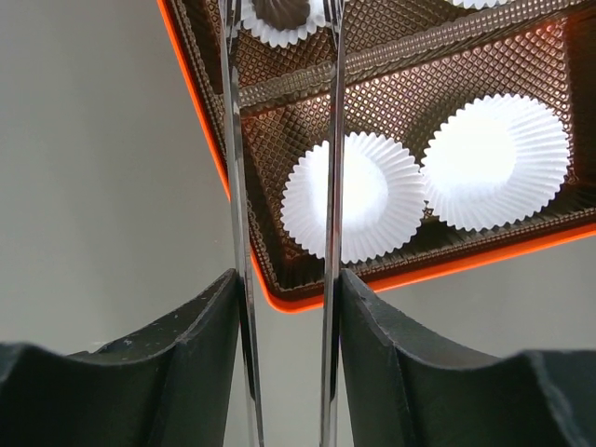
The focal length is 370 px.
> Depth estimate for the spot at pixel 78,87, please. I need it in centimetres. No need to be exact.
~21 centimetres.
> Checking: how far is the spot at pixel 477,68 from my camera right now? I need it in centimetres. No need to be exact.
~20 centimetres.
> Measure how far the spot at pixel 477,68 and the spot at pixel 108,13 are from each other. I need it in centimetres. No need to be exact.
~21 centimetres.
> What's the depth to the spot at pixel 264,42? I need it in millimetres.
~187 millimetres.
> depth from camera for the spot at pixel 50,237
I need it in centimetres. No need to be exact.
~24 centimetres.
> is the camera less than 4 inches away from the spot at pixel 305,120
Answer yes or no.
No.
